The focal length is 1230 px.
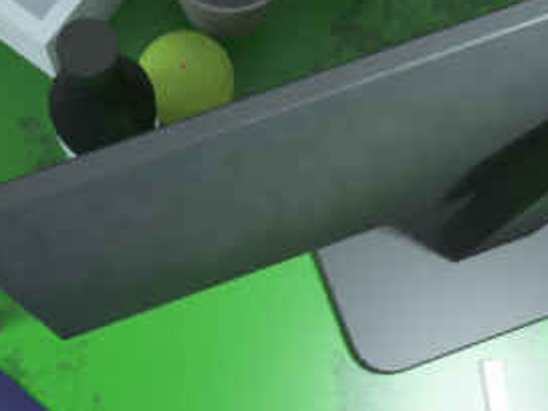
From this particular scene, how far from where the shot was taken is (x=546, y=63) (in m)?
0.437

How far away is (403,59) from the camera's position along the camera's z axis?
36.8cm

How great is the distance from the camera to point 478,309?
80.3cm

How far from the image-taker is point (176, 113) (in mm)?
780
